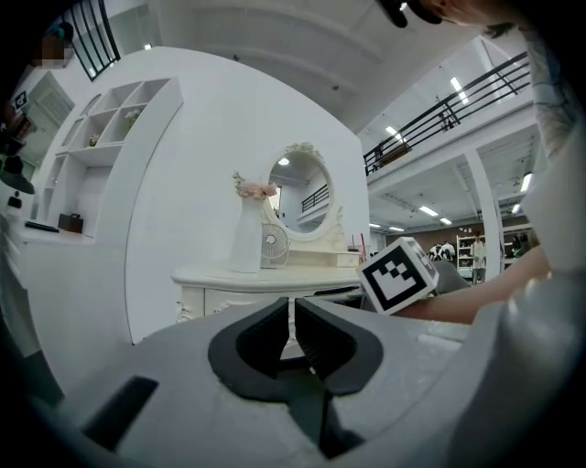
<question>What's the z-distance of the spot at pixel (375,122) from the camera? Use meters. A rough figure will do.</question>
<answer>3.63</answer>
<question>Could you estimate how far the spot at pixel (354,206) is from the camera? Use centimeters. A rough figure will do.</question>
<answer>104</answer>
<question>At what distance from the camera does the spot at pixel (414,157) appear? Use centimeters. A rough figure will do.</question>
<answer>222</answer>
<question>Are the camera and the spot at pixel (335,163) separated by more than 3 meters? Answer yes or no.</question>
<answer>no</answer>
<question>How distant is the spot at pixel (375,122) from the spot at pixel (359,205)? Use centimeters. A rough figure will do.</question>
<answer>502</answer>
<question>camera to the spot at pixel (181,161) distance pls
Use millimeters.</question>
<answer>660</answer>
